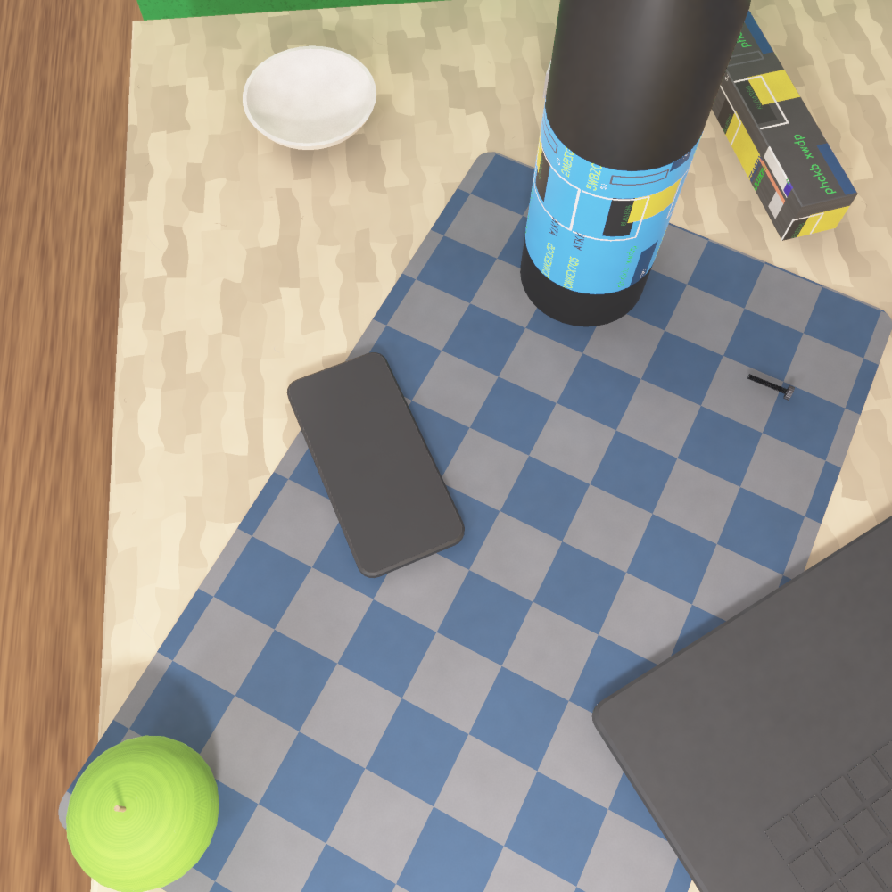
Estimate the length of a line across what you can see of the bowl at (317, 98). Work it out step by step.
True size ≈ 9.8 cm
Edges: (243, 98), (375, 98)
Size in the image = 375 - 243 = 132 px
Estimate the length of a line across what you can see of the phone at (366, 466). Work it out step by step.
True size ≈ 6.9 cm
Edges: (323, 484), (424, 442)
Size in the image = √((424 - 323)² + (484 - 442)²) = 109 px
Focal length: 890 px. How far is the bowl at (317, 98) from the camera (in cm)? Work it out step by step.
Depth = focal length · true size / size in the image = 890 · 9.8 / 132 = 66.1 cm
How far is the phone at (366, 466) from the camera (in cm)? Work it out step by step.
Depth = focal length · true size / size in the image = 890 · 6.9 / 109 = 56.3 cm
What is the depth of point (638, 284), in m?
0.59
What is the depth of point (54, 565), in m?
1.33
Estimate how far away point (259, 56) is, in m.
0.71
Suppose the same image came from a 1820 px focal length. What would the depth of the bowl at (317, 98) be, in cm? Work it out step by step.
Depth = focal length · true size / size in the image = 1820 · 9.8 / 132 = 135.1 cm
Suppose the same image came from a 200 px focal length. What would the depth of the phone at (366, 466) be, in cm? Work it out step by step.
Depth = focal length · true size / size in the image = 200 · 6.9 / 109 = 12.7 cm
